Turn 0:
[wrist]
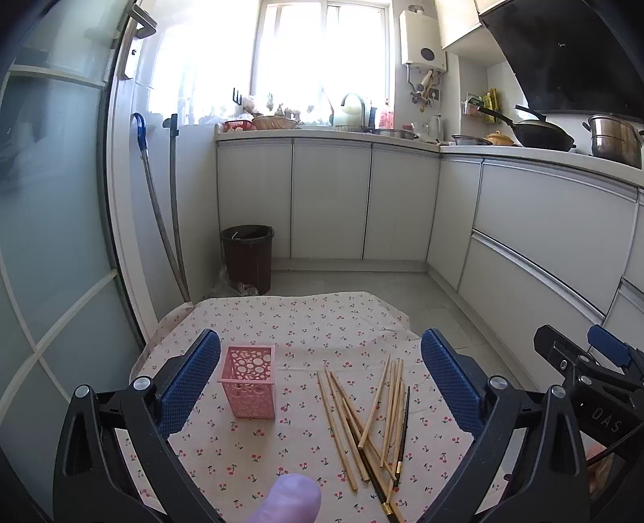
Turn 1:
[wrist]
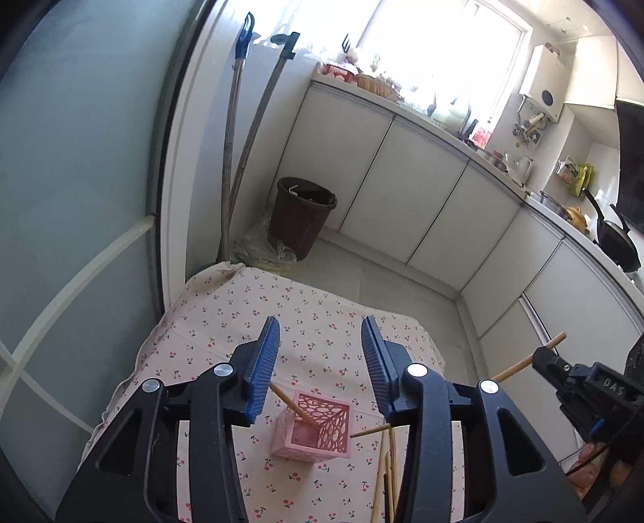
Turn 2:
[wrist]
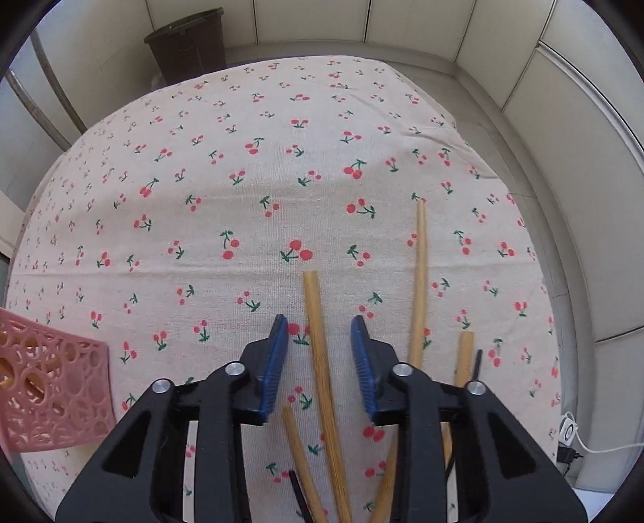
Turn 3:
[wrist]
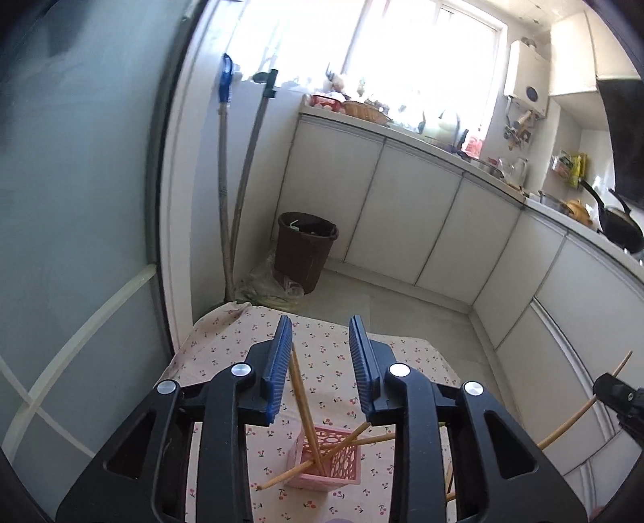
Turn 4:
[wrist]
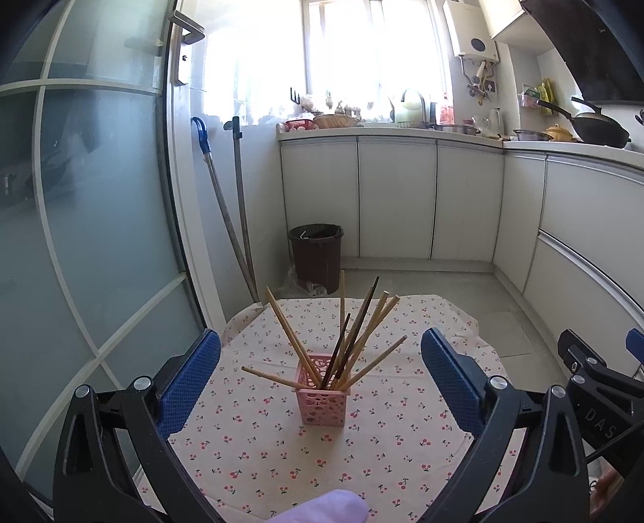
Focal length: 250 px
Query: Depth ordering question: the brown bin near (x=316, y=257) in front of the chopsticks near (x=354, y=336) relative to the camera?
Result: No.
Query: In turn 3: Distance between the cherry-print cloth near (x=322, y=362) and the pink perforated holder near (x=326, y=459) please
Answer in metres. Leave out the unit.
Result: 0.230
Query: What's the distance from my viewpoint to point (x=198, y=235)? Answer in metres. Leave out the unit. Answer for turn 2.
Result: 0.140
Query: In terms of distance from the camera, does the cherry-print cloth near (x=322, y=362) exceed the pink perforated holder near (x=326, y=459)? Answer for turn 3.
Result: Yes.
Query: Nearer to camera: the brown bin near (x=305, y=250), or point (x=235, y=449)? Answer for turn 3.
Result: point (x=235, y=449)
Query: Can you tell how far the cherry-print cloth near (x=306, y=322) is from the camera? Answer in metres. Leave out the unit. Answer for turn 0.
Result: 0.561
